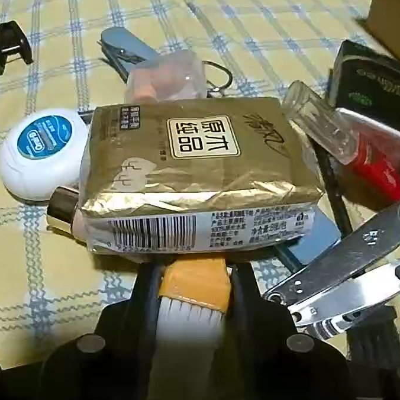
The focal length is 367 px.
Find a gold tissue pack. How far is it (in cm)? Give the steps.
Location: (197, 167)
Edge pixels: (80, 186), (315, 167)
Size in pixels = sqrt((315 - 80)**2 + (186 - 167)**2) = 236 px
Physical size ~ 7.4 cm
Depth = focal length * physical size / size in pixels = 367 * 7.4 / 236 = 11.5 cm
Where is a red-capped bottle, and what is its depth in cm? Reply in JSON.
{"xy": [350, 143], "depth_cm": 14.0}
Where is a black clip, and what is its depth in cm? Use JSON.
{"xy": [10, 42], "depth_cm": 19.3}
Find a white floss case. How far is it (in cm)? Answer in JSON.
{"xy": [43, 151], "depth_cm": 14.0}
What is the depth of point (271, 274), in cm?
12.7
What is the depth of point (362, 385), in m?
0.067
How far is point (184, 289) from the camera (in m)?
0.107
